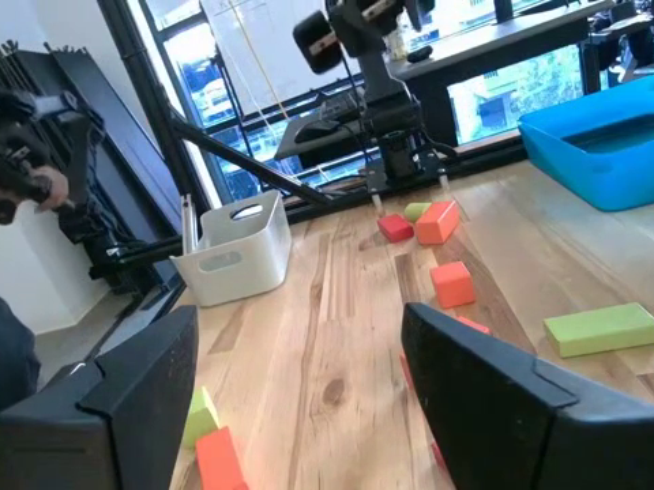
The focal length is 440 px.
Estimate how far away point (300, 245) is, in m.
0.68
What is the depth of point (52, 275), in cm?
270.8
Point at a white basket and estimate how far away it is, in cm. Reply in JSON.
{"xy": [235, 267], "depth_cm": 55.7}
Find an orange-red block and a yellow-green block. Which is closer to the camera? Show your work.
Orange-red block: pixel (438, 222), depth ≈ 51.6 cm
Yellow-green block: pixel (616, 327), depth ≈ 29.9 cm
Depths: 29.9 < 51.6
Answer: yellow-green block
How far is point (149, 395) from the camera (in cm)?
7.2
